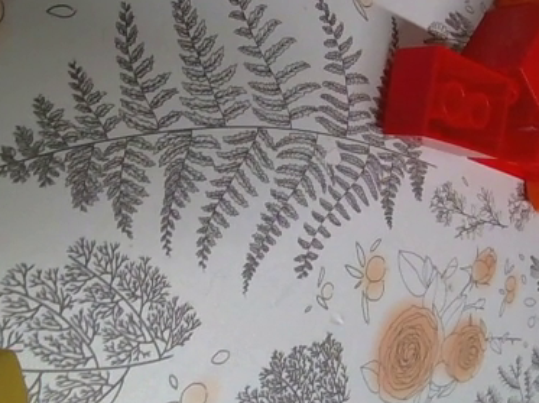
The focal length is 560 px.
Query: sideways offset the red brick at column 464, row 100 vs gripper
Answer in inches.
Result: The left/right gap between the gripper fingers and the red brick at column 464, row 100 measures 2.5 inches to the right.
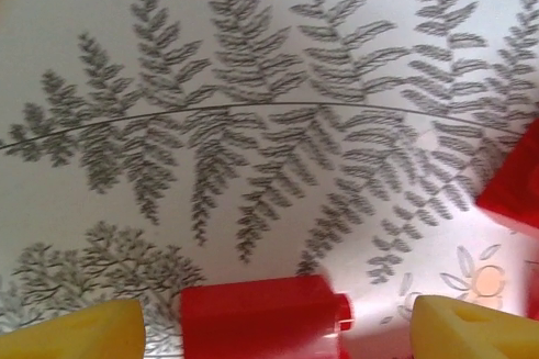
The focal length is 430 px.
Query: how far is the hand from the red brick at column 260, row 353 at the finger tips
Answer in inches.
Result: The separation between the fingertips and the red brick at column 260, row 353 measures 0.6 inches.
